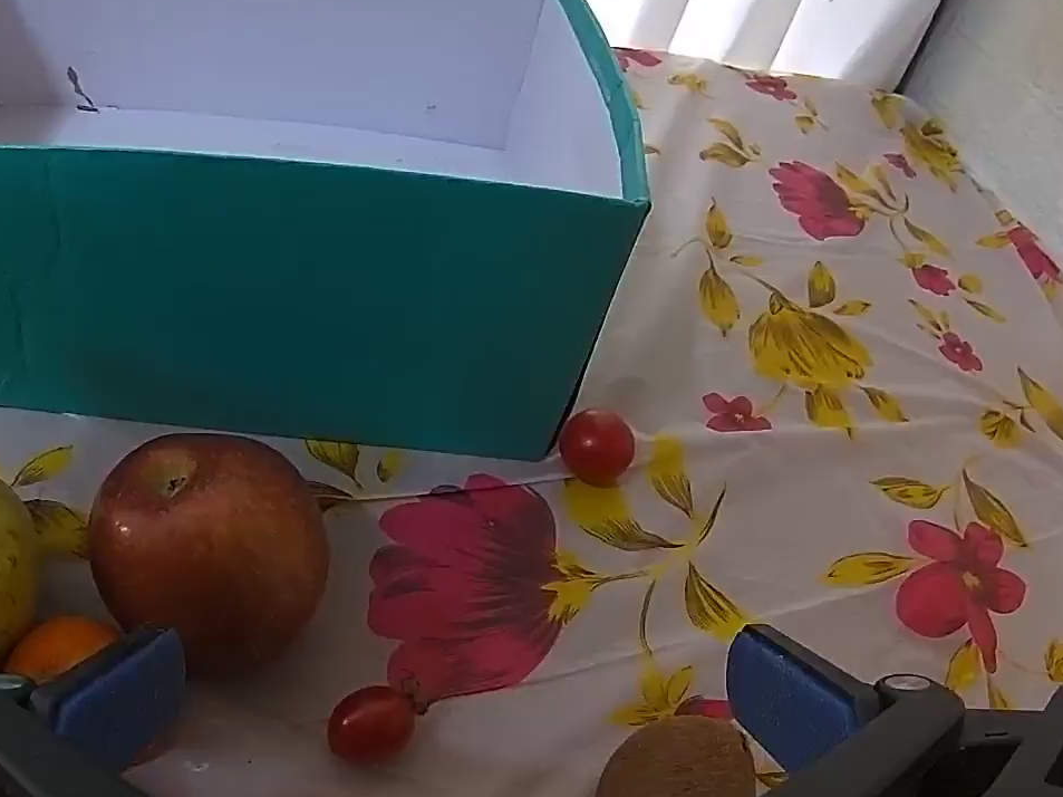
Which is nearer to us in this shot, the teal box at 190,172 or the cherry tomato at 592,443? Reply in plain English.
Of the cherry tomato at 592,443 and the teal box at 190,172, the one nearer the lens is the teal box.
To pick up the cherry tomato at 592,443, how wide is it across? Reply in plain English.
The cherry tomato at 592,443 measures 2.6 cm across.
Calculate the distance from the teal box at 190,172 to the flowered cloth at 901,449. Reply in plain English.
The real-world distance between the teal box at 190,172 and the flowered cloth at 901,449 is approximately 30.4 cm.
